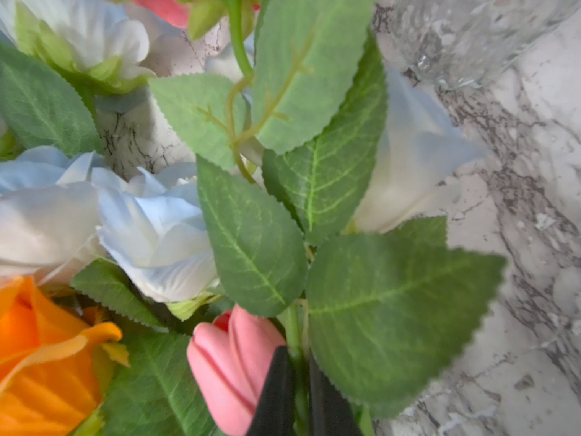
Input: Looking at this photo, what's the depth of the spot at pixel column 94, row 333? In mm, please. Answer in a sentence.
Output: Measured from the camera, the spot at pixel column 94, row 333 is 89 millimetres away.
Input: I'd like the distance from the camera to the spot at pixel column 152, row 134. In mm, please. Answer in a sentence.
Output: The spot at pixel column 152, row 134 appears at a camera distance of 153 millimetres.
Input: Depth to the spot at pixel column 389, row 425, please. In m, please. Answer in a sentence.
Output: The spot at pixel column 389, row 425 appears at a camera distance of 0.134 metres.
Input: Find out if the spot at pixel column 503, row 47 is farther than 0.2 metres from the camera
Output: no
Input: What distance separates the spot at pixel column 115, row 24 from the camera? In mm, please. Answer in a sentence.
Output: The distance between the lens and the spot at pixel column 115, row 24 is 118 millimetres.
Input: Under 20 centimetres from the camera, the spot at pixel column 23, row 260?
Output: yes
